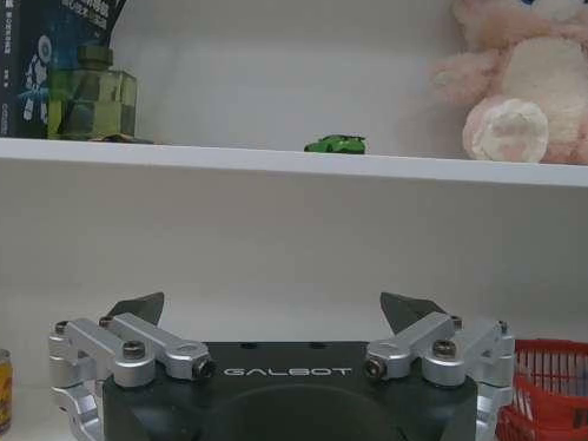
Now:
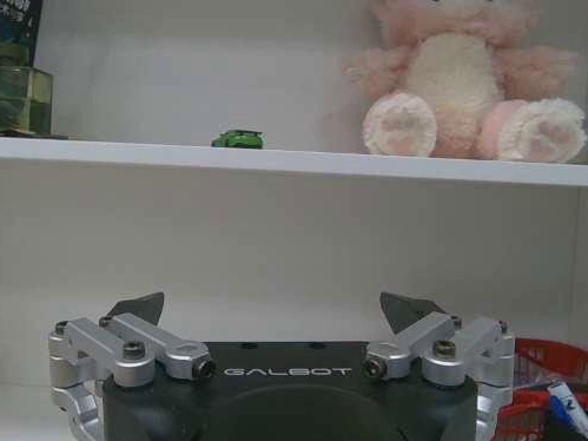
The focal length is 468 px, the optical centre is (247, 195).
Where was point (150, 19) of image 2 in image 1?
[224, 21]
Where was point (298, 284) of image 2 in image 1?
[374, 289]
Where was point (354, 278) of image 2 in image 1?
[430, 283]
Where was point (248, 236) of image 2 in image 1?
[323, 241]
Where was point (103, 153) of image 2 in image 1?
[218, 160]
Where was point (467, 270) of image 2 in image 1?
[544, 275]
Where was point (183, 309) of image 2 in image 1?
[256, 314]
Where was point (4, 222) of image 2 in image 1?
[74, 226]
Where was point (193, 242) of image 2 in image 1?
[268, 247]
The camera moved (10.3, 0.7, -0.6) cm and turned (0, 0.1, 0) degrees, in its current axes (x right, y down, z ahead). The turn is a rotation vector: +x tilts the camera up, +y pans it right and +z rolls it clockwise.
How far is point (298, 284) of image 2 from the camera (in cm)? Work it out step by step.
Same point in image 1: (374, 289)
Lens distortion: small
Without the rotation = (374, 289) rotated by (0, -0.1, 0) degrees = (373, 289)
Shift in x = 373 - 298 = 75 px
Pixels from centre = 373 - 247 = 126 px
Depth = (focal length · move right - pixels from centre · move ahead) / shift = (468 · 10.3 - 126 · (-0.6)) / 75 = (4820.4 - (-75.6)) / 75 = 4896 / 75 = 65.3 cm
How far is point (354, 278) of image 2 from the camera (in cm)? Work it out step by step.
Same point in image 1: (430, 283)
Lens distortion: small
Without the rotation = (430, 283) rotated by (0, -0.1, 0) degrees = (429, 283)
Shift in x = 429 - 354 = 75 px
Pixels from centre = 429 - 247 = 182 px
Depth = (focal length · move right - pixels from centre · move ahead) / shift = (468 · 10.3 - 182 · (-0.6)) / 75 = (4820.4 - (-109.2)) / 75 = 4929.6 / 75 = 65.7 cm
